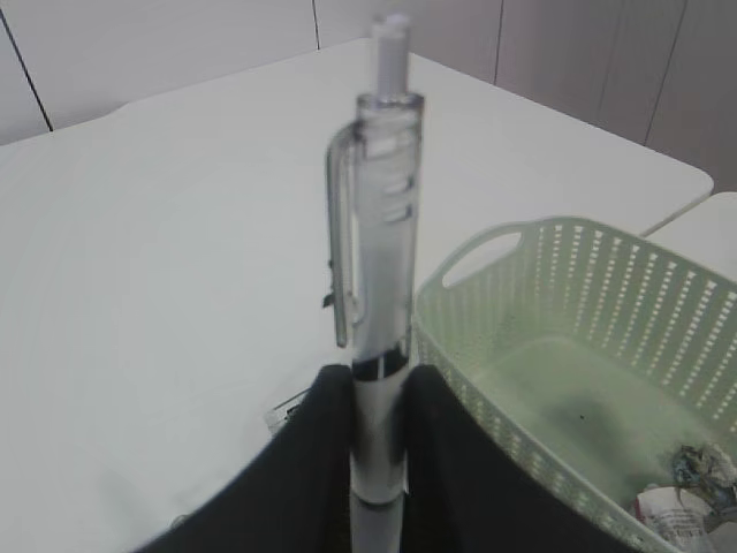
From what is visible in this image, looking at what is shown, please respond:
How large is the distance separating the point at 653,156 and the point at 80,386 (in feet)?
1.88

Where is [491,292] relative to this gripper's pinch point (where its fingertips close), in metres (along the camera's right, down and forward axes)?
(0.076, -0.010, 0.242)

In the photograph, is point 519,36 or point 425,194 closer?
point 425,194

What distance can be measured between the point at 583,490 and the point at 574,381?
0.522 ft

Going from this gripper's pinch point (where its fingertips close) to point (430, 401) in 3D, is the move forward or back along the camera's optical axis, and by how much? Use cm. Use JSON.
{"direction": "back", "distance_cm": 2.1}

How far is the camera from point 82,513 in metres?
0.32

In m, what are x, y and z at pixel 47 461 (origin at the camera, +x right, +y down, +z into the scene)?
(-0.194, 0.123, 0.345)

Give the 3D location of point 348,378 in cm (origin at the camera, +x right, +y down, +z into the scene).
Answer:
(-0.4, 2.3, 11.0)

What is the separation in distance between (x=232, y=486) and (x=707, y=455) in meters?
0.31

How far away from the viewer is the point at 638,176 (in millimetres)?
569

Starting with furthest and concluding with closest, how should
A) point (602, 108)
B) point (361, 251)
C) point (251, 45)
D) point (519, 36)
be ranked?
1. point (602, 108)
2. point (519, 36)
3. point (251, 45)
4. point (361, 251)

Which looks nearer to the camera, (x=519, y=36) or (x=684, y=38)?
(x=519, y=36)

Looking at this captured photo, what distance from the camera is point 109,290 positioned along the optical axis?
467mm

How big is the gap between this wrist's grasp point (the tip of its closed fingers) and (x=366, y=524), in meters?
0.03

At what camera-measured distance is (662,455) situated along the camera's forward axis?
32.9 centimetres

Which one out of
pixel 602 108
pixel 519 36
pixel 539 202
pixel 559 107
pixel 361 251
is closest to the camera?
pixel 361 251

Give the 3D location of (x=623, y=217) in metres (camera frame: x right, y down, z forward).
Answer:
(0.231, -0.037, 0.517)

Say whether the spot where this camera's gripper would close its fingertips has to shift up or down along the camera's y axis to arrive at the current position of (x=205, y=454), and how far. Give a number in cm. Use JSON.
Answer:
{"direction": "down", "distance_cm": 8.7}

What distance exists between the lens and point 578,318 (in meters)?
0.39

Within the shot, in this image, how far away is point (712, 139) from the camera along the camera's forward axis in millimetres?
1558

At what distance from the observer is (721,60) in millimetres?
1453

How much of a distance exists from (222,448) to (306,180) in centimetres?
31.6

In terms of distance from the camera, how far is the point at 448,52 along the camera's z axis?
1.09 metres

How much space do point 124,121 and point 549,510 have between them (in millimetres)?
760

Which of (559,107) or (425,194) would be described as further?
(559,107)

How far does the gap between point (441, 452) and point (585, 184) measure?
52.8 centimetres

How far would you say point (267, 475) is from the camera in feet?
0.26
